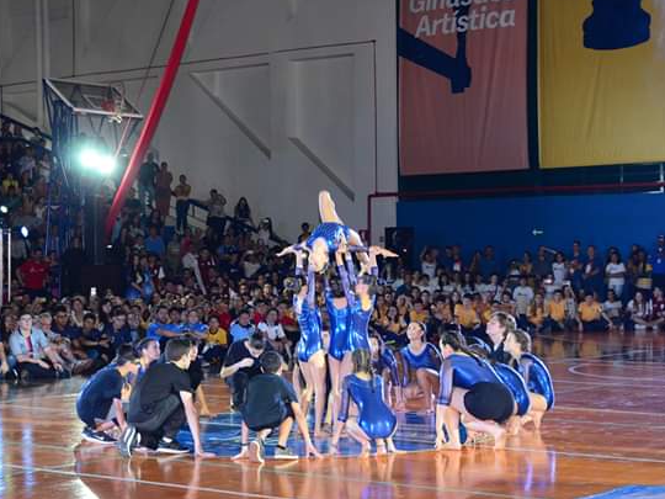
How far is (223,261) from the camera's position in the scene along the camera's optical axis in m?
27.2

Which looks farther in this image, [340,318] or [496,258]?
[496,258]

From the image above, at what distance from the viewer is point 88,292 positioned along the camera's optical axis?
70.5 ft

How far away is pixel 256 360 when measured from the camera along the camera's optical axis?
1131 cm

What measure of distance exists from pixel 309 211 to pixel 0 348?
13.2m

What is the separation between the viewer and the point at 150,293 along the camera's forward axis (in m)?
23.4

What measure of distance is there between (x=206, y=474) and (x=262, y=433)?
0.85 metres

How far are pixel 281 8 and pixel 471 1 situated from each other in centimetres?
470

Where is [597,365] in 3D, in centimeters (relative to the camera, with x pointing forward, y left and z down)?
(1758, -358, 156)

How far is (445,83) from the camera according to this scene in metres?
27.7

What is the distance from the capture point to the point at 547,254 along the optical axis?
2595cm

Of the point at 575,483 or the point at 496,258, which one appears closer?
the point at 575,483

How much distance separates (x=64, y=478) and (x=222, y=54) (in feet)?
73.5

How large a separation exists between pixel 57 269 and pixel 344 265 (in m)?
12.4

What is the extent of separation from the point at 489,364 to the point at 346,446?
1.41m

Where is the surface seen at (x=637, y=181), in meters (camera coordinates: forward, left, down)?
(25.99, -6.07, -1.35)

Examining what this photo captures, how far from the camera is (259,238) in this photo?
2872cm

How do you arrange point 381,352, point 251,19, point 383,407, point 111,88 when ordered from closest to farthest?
1. point 383,407
2. point 381,352
3. point 111,88
4. point 251,19

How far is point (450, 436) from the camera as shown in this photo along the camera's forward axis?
10505 millimetres

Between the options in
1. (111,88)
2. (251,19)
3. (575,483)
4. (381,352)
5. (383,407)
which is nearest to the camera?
(575,483)

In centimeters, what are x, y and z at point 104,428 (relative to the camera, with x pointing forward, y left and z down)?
(1109, 195, 152)

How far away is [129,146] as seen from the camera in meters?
31.3

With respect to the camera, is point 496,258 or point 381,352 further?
point 496,258
